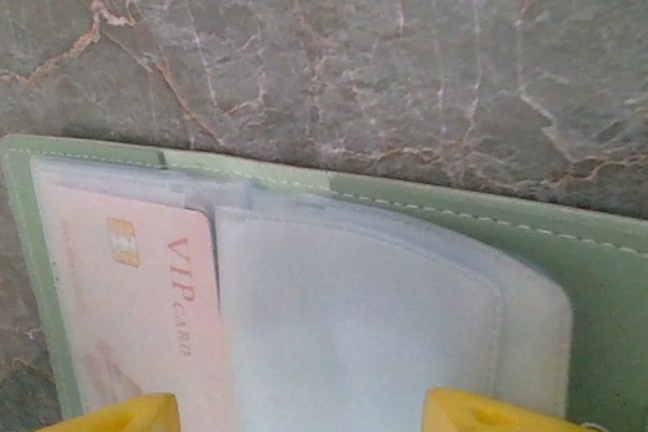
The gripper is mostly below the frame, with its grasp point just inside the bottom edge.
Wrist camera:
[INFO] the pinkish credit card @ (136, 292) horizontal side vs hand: left
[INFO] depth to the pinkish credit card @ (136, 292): 13.9 centimeters
